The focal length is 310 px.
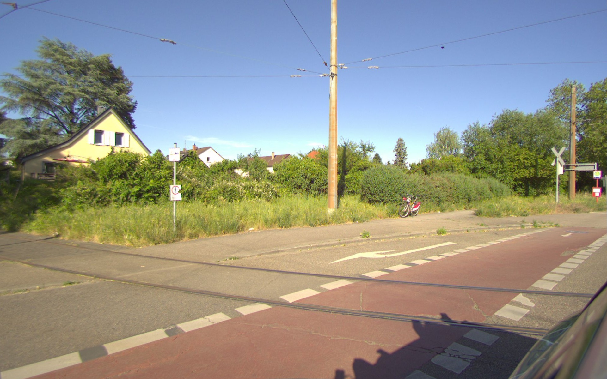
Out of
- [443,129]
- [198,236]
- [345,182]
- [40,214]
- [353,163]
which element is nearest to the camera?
[198,236]

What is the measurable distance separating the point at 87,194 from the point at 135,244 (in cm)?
488

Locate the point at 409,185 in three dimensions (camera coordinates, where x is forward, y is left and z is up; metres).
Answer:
(17.12, -6.02, 0.04)

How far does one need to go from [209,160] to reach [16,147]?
1773 inches

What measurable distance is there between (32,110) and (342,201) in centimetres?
4219

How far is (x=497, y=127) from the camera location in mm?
36500

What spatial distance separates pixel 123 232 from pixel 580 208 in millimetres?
26065

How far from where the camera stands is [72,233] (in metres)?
8.96

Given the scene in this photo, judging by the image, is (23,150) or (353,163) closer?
(353,163)

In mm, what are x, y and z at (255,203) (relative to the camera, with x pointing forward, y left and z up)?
(13065, 1844, -713)

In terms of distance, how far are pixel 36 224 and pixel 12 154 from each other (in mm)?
31064

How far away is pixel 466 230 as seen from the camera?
11774 mm

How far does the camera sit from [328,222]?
11.3 m

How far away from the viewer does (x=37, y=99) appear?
32.3 metres

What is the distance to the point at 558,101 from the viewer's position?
149 feet

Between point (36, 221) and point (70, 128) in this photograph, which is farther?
point (70, 128)

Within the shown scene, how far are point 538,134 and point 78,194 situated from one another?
40.2 metres

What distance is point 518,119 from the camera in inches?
1386

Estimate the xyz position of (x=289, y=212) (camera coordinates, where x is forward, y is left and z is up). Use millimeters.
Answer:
(11834, 374, -975)

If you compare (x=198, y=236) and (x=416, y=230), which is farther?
(x=416, y=230)

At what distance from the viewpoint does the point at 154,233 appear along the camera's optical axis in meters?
8.25

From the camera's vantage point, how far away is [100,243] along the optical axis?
8.31 metres

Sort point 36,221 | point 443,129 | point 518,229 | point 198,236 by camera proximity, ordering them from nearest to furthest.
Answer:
point 198,236 < point 36,221 < point 518,229 < point 443,129
